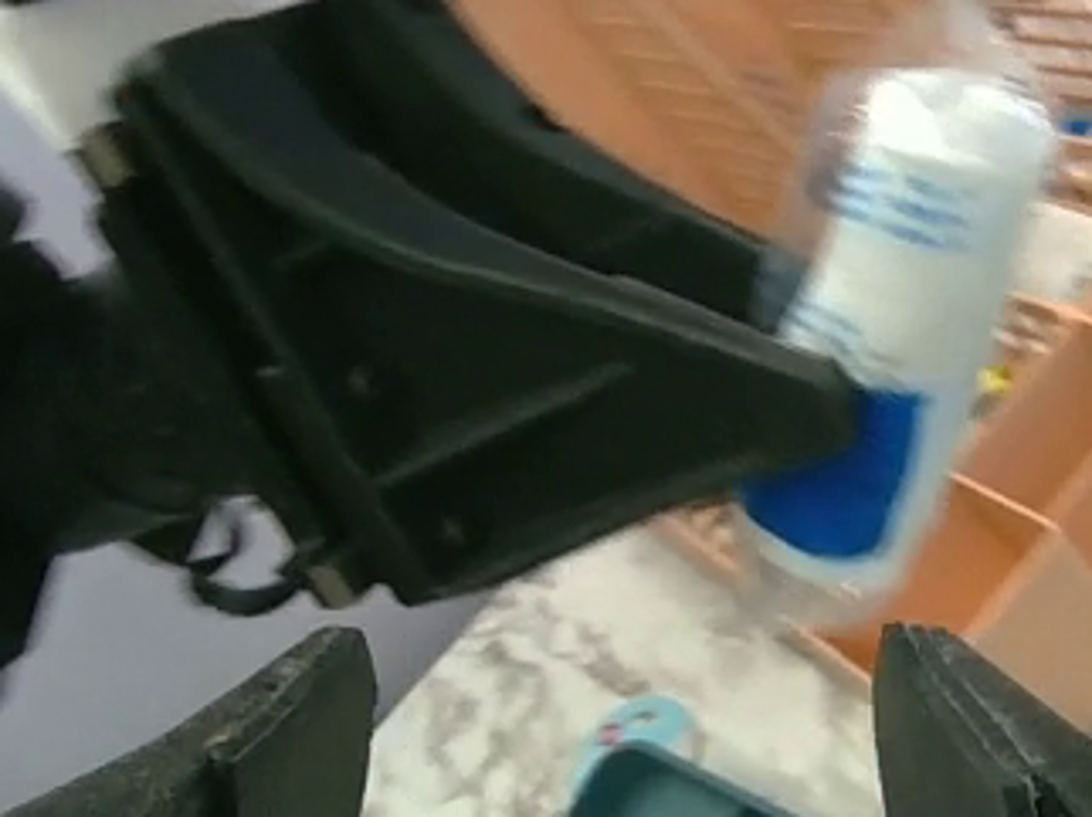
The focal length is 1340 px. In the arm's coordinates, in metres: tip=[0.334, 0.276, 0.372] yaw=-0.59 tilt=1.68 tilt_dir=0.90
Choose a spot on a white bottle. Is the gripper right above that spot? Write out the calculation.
White bottle: pixel (907, 286)
Going straight down, the gripper lands: below the image
Error right in the image ≈ 0.037 m
Error up in the image ≈ 0.055 m
Image right, in the arm's axes = (cos(yaw), sin(yaw)) = (cos(-0.59), sin(-0.59)) = (0.831, -0.556)
Image up, in the arm's axes = (-sin(yaw), cos(yaw)) = (0.556, 0.831)
Move = error right · image right + error up · image up = 0.037 · (0.831, -0.556) + 0.055 · (0.556, 0.831) = (0.061, 0.025) m
Goal = tip + move = (0.334, 0.276) + (0.061, 0.025) = (0.395, 0.301) m
Length of the move = √(0.061² + 0.025²) = 0.066 m
Lined up (within 0.02 m)? 0.066 ≥ 0.02, so no
